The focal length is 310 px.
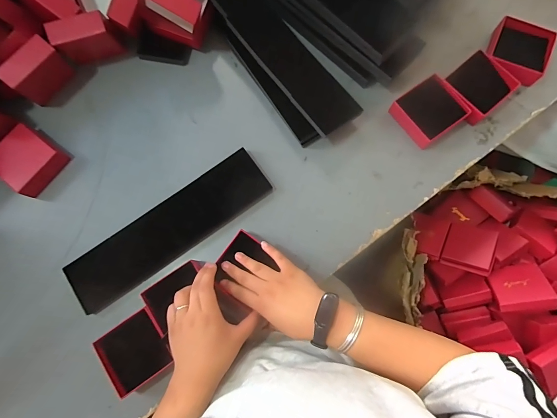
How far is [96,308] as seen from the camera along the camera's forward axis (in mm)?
475

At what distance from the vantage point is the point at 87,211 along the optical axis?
23.27 inches

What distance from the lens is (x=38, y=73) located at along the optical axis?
49.7 centimetres

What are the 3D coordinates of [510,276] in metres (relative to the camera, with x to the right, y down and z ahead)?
(0.473, 0.137, 0.642)

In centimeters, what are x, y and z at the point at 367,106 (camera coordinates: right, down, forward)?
(15.4, -17.8, 54.5)

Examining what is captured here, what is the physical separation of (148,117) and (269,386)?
49.8cm

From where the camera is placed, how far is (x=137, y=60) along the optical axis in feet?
1.90

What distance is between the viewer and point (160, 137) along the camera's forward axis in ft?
1.91

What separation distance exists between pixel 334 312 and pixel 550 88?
54.1 cm

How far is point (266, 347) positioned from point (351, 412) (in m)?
0.20

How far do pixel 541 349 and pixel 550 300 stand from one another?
9.2 cm

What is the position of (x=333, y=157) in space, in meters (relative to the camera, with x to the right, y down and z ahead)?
(0.092, -0.086, 0.526)

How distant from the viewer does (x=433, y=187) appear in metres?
0.50

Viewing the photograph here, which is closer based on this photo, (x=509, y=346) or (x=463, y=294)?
(x=509, y=346)

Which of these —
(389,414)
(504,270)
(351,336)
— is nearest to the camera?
(389,414)

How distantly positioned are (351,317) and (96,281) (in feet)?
1.25

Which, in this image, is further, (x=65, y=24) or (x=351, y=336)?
(x=65, y=24)

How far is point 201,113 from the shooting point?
1.822 ft

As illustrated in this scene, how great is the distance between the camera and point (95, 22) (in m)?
0.52

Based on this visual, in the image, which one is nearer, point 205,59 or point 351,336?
point 351,336

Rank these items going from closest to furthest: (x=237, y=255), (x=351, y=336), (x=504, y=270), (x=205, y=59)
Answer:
(x=351, y=336) < (x=237, y=255) < (x=205, y=59) < (x=504, y=270)

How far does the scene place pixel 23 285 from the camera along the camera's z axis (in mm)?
585

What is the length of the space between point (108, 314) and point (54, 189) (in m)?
0.24
